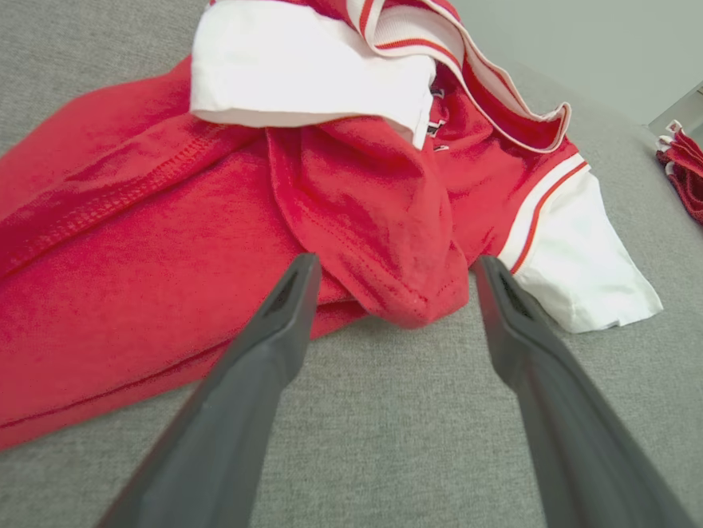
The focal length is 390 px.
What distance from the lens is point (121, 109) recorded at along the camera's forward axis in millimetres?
150

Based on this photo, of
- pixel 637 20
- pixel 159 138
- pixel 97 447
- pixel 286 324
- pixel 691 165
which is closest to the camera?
pixel 286 324

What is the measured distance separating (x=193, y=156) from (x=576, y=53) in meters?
0.928

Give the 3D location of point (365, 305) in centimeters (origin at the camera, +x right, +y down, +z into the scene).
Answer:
(0.6, 1.6, 14.8)

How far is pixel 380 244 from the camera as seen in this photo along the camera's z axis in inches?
5.89

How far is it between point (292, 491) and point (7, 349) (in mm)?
98

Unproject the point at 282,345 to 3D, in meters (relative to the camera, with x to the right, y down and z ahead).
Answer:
(-0.014, 0.017, 0.082)

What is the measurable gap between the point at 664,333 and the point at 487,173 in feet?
0.595

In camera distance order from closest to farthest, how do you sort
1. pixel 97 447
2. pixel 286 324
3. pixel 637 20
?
pixel 286 324
pixel 97 447
pixel 637 20

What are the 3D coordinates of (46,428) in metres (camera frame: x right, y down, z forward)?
(-0.087, 0.047, 0.117)

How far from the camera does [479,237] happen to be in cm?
18.9

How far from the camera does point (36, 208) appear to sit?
12.5 cm

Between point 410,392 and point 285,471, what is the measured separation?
0.188 ft

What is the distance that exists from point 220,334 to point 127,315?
0.030 metres

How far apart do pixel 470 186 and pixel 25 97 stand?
203mm

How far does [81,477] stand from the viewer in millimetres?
118

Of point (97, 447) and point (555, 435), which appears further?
point (97, 447)

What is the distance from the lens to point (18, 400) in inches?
4.52

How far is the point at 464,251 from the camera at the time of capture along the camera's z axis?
182 millimetres

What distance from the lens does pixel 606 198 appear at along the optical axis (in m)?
0.309

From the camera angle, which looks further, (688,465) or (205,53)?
(688,465)

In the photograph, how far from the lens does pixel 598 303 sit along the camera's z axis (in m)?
0.214

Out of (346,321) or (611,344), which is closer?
(346,321)
